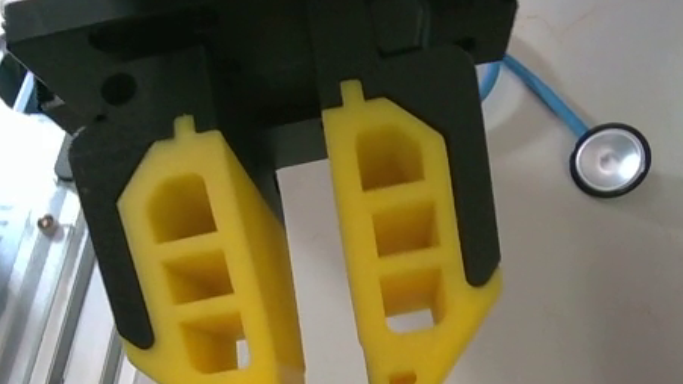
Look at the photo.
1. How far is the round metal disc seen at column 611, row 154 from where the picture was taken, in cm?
I'd say 35.7 cm.
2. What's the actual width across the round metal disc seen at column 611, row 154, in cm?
The round metal disc seen at column 611, row 154: about 4.5 cm.
